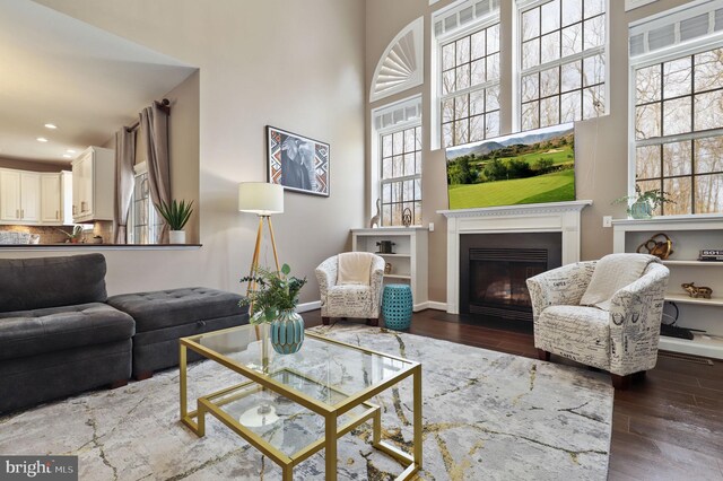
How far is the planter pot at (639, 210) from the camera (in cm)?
304.1
